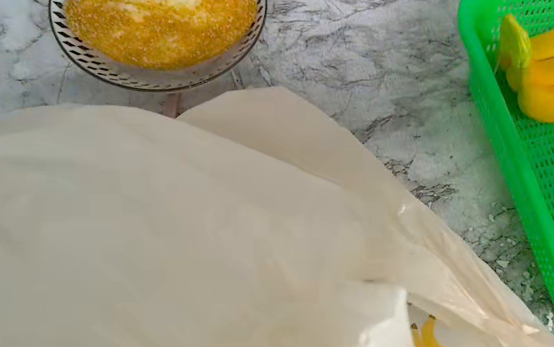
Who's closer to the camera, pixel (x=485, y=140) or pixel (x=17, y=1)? pixel (x=485, y=140)
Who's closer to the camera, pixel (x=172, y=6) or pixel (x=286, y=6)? pixel (x=172, y=6)
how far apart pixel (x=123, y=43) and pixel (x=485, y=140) approximately 37.1 cm
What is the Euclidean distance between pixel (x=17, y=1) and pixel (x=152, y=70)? approximately 17.2 cm
